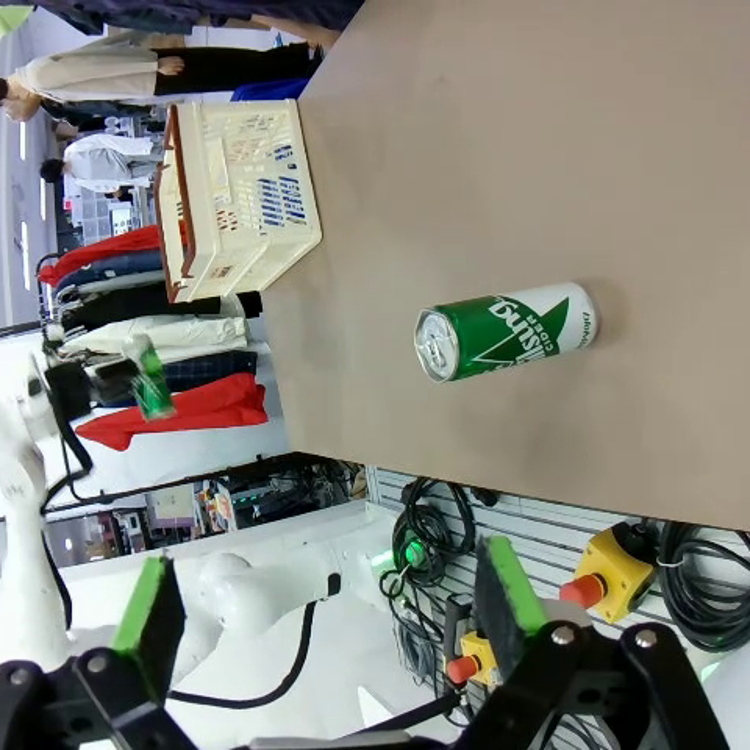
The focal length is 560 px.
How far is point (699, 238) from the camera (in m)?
0.29
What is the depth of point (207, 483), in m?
3.34
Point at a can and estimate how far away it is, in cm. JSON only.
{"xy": [485, 335], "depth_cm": 35.0}
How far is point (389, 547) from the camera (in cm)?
106.7
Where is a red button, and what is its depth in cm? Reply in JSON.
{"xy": [588, 585], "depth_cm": 52.9}
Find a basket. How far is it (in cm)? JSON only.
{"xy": [235, 186], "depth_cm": 79.8}
